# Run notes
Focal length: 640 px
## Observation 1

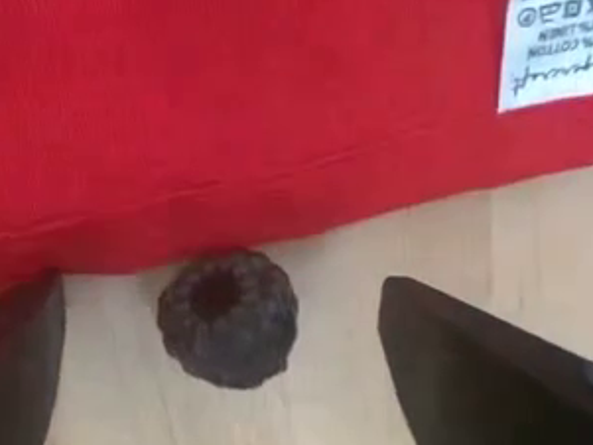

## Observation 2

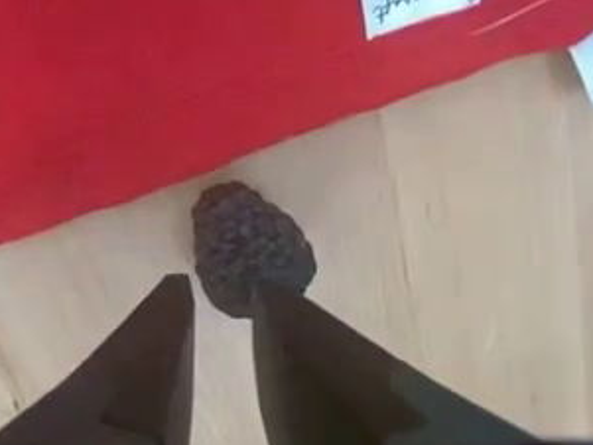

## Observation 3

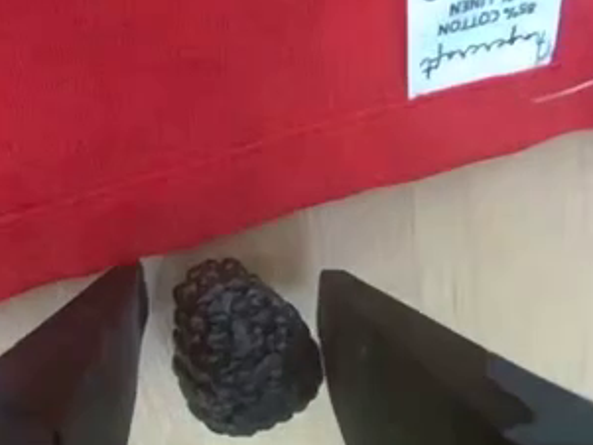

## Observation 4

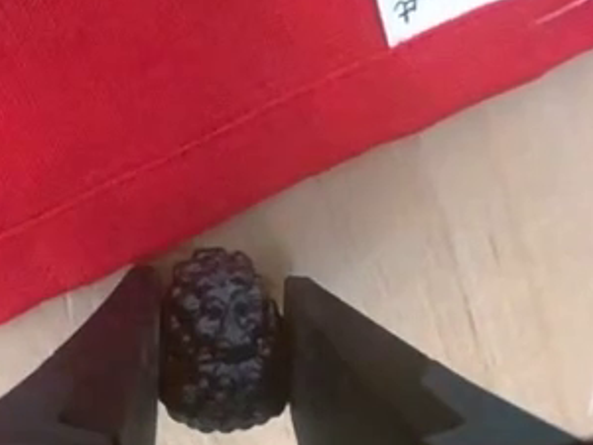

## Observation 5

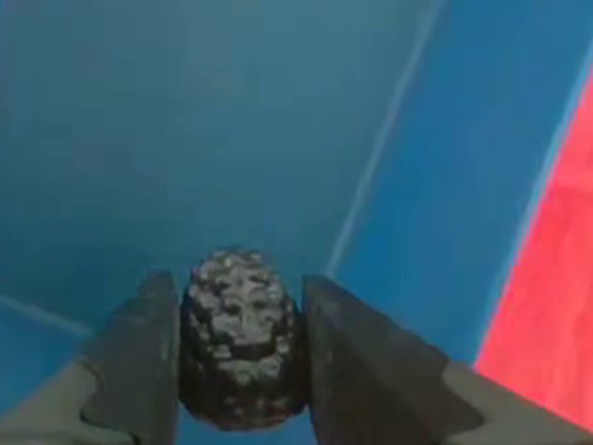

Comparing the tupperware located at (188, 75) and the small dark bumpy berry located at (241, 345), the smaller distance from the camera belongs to the small dark bumpy berry.
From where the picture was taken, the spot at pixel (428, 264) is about 14.9 cm away.
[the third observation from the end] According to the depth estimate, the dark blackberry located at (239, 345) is 9.6 cm from the camera.
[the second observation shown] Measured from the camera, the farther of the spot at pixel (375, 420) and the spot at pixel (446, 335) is the spot at pixel (446, 335).
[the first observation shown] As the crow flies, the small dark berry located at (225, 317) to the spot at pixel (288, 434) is 4.3 cm.
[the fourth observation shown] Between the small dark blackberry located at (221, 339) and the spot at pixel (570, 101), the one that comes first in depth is the small dark blackberry located at (221, 339).
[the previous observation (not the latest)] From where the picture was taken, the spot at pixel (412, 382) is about 7.3 cm away.
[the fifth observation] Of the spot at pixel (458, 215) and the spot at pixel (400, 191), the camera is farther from the spot at pixel (400, 191).
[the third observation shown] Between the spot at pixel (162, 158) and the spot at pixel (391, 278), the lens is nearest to the spot at pixel (162, 158).
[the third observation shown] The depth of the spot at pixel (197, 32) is 8.9 cm.
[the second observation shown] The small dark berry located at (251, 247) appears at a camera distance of 12.4 cm.
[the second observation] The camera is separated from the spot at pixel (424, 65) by 14.0 cm.
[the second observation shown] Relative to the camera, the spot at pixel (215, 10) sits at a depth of 11.9 cm.
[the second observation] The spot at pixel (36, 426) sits 5.6 cm from the camera.
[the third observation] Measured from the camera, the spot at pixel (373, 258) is 11.8 cm away.
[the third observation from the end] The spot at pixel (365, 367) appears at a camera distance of 8.9 cm.
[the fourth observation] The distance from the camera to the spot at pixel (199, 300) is 9.6 cm.
